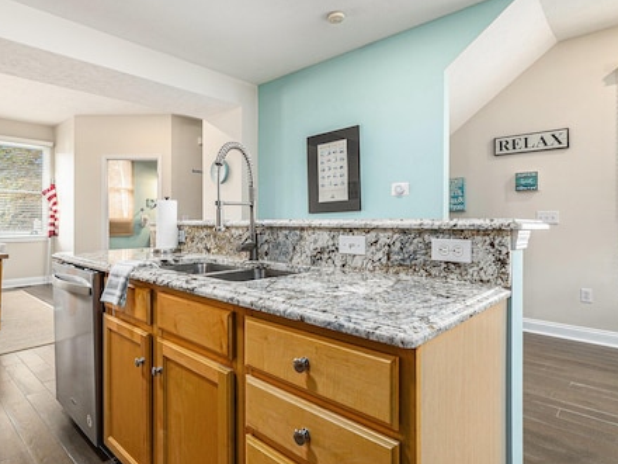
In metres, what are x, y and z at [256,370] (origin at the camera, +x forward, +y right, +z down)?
(1.03, -0.15, 0.37)

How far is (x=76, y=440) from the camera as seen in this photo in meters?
1.84

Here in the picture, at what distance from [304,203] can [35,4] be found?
9.00ft

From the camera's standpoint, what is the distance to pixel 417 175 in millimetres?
3144

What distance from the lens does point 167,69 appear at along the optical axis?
3.28 metres

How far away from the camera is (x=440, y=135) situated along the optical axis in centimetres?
303

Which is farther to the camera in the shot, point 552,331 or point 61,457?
point 552,331

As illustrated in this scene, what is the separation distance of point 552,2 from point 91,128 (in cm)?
570

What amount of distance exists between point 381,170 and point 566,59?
2099mm

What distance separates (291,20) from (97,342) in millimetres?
2607

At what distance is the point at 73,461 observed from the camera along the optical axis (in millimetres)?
1682

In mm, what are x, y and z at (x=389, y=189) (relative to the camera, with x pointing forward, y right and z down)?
(3305, 642, -365)

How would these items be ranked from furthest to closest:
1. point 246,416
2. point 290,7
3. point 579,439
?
point 290,7, point 579,439, point 246,416

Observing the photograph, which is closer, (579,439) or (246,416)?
(246,416)

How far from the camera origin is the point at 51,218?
588 cm

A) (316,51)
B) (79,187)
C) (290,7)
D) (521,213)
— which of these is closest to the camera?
(290,7)

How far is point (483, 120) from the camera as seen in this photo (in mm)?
4297

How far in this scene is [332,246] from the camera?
1.66 m

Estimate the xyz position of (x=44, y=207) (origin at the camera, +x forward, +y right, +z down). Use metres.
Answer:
(5.96, -4.59, -0.42)

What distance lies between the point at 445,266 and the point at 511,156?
10.9 ft

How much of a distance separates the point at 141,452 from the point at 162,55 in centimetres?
312

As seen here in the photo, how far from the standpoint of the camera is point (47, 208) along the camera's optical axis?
5964 millimetres

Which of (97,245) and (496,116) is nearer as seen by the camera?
(496,116)
